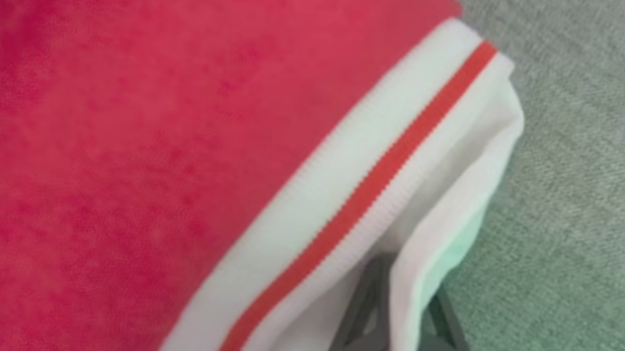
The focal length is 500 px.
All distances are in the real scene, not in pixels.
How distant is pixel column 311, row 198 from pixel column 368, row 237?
0.012 m
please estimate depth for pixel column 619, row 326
0.097 m
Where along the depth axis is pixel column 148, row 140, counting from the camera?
0.092 m
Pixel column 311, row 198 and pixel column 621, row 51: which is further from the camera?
pixel column 621, row 51
